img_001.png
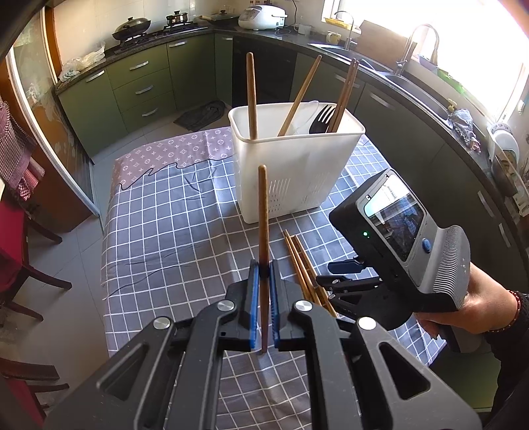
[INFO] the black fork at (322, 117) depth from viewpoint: 22.9 cm
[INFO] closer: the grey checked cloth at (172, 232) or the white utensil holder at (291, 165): the white utensil holder
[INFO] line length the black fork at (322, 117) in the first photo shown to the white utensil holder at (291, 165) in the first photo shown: 8.9 cm
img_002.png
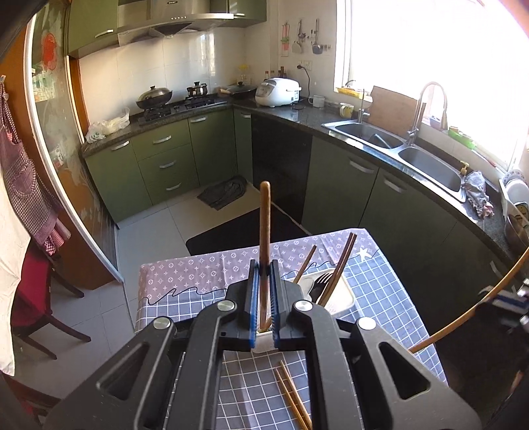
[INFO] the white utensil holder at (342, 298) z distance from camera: 23.7 cm
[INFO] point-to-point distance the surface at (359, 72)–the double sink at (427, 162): 84.5 cm
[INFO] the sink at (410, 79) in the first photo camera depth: 74.8 cm
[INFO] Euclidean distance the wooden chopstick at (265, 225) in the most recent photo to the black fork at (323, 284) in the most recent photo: 20.3 cm
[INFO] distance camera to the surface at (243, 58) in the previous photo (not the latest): 107.2 cm
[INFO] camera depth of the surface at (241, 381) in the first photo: 18.8 cm
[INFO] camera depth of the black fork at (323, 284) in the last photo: 27.1 cm
